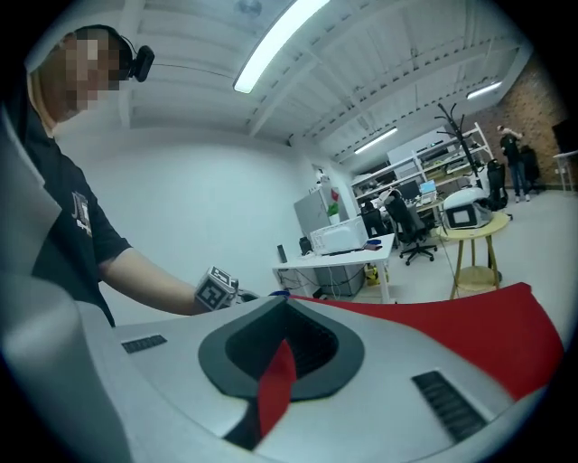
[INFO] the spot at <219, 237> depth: 1.304 meters
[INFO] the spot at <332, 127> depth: 2.338 meters
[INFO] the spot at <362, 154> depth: 3.763 meters
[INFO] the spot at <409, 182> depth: 2.340 meters
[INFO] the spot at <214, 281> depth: 0.263 meters
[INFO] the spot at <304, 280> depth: 1.661 meters
